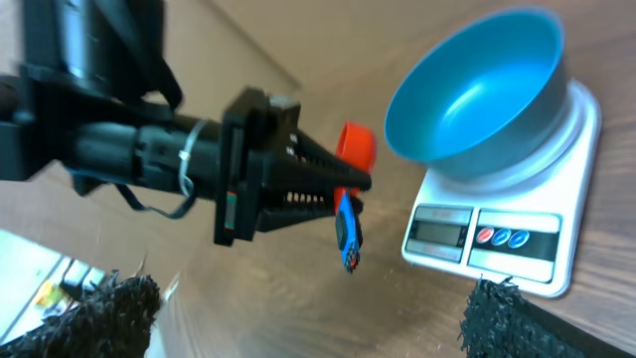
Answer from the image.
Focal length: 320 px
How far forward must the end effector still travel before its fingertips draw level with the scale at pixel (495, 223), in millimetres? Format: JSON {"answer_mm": 171}
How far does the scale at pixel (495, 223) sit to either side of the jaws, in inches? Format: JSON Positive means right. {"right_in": 6.2}
